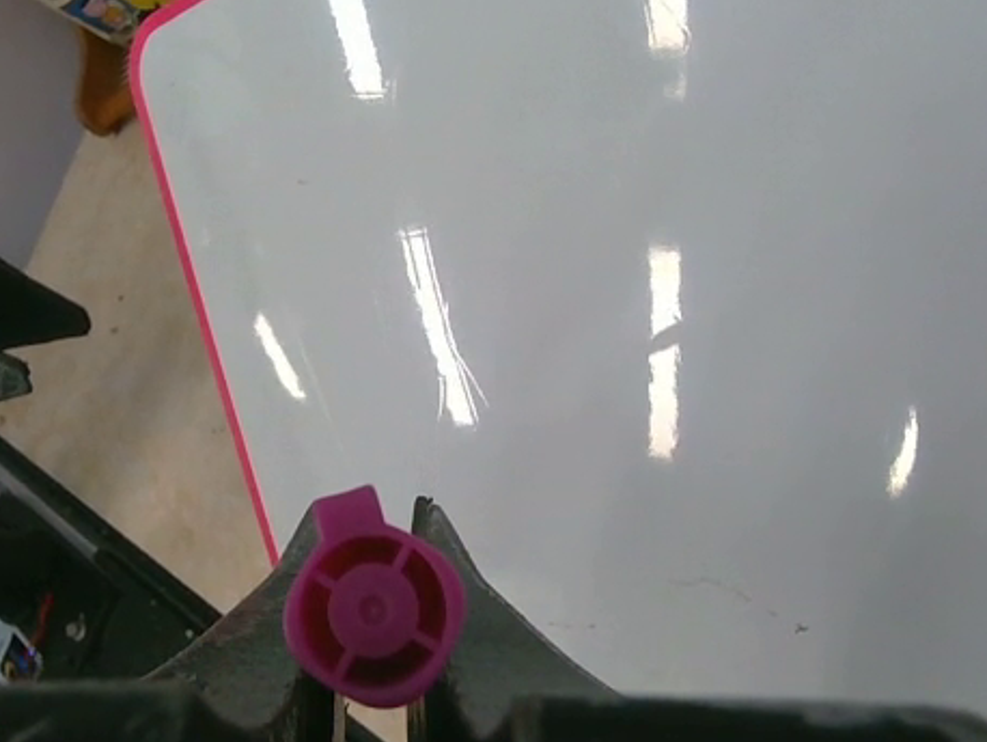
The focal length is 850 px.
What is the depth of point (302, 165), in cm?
30.5
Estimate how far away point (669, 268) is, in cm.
24.5
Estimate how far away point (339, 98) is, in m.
0.28
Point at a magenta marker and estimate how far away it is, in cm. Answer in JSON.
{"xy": [376, 600], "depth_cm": 7.5}
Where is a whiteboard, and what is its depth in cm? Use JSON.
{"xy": [638, 223], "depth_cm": 24.4}
